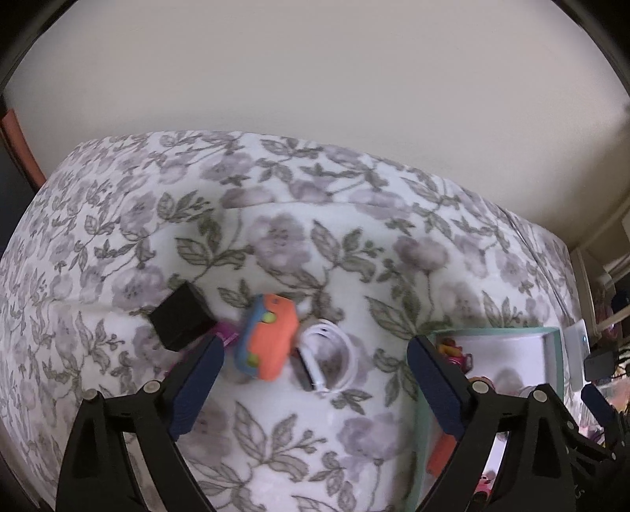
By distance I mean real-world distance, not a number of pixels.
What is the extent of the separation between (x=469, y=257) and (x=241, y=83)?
40.5 cm

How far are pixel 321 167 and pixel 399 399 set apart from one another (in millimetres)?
286

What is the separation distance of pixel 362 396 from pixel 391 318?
0.255ft

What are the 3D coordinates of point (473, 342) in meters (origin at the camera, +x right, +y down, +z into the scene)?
(0.166, 0.075, 0.205)

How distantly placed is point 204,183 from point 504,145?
1.452ft

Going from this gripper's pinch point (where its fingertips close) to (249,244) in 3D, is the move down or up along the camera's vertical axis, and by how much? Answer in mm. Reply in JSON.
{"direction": "up", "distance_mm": 62}

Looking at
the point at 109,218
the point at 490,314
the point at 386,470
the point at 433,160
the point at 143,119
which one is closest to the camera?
the point at 386,470

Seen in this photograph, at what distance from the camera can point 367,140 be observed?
1.035 ft

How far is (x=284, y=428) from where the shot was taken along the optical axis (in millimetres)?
168

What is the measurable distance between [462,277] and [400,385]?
14.5cm

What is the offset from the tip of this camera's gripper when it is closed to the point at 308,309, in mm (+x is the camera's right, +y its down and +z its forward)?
(-5, 0, 86)

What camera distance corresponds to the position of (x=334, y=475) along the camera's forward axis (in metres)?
0.149

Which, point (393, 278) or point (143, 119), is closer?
point (393, 278)

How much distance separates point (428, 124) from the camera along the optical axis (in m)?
0.269

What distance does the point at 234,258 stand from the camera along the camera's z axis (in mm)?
234

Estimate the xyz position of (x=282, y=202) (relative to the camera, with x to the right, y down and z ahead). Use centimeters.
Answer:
(-3.6, -7.8, 26.8)

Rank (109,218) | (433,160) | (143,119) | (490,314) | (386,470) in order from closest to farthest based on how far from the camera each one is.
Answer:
(386,470)
(490,314)
(109,218)
(433,160)
(143,119)

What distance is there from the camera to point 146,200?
0.264 meters

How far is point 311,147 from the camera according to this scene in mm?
322

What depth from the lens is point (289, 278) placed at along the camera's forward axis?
22.9cm

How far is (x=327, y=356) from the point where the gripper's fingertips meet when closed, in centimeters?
7.9

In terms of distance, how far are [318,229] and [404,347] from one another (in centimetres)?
14.7

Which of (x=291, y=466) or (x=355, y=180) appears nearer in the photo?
(x=291, y=466)

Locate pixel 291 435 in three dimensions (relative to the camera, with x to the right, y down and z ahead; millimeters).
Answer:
(-18, 135, 165)

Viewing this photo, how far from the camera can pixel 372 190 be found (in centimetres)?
29.0

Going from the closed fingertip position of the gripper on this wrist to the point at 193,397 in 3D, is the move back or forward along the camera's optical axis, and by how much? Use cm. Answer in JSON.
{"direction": "back", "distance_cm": 5.5}

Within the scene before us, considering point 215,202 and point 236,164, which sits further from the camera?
point 236,164
